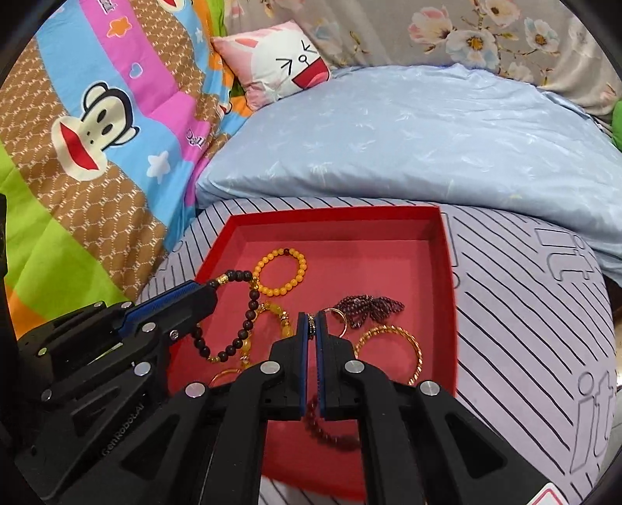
The z-distance from the camera to the red tray at (449, 280) is 6.4 in.
The z-distance from the camera to the spot at (225, 218) is 14.9 in.
The z-distance from the camera to the spot at (154, 362) is 2.8 in.
